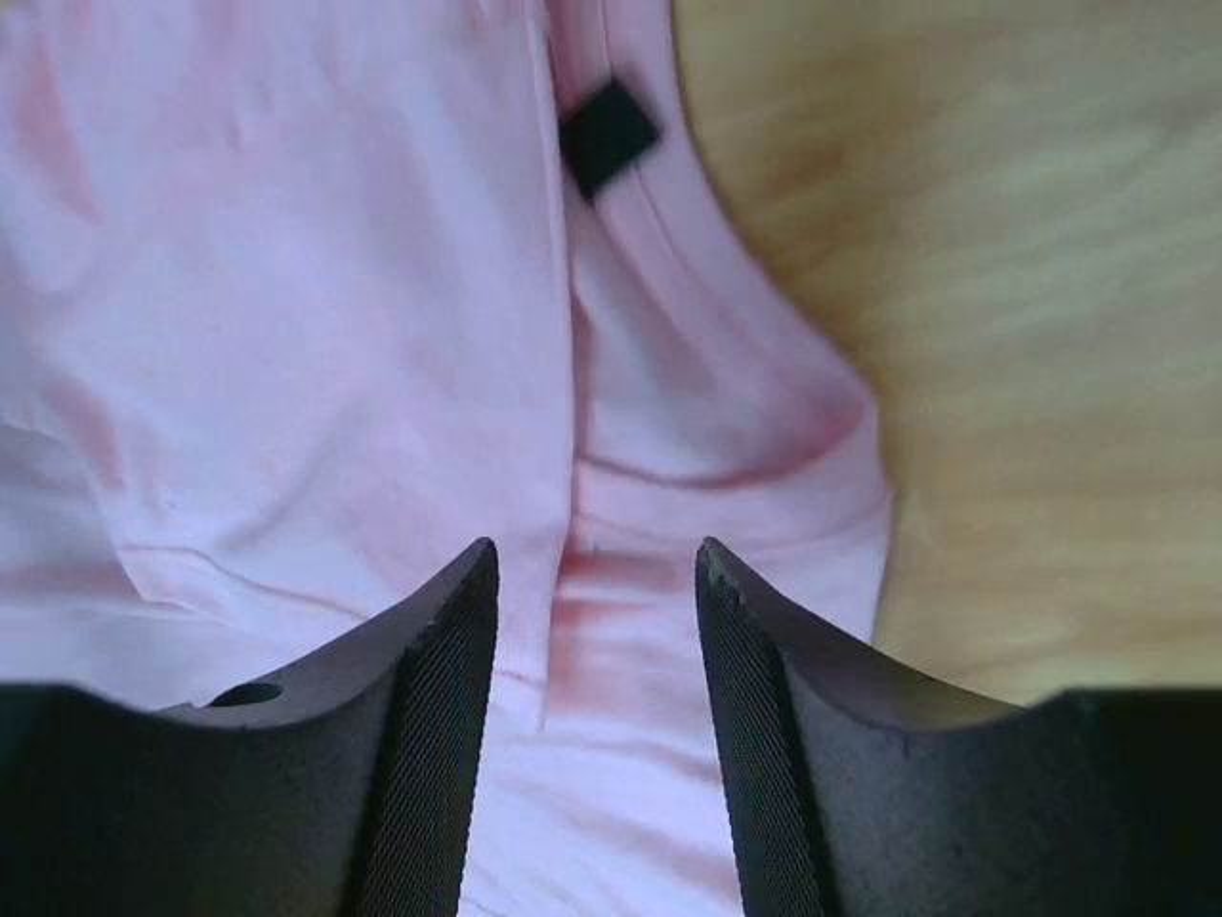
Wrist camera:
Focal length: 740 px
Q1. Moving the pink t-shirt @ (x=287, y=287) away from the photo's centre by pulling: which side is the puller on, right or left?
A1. left

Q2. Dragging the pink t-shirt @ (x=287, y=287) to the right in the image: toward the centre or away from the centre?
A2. toward the centre

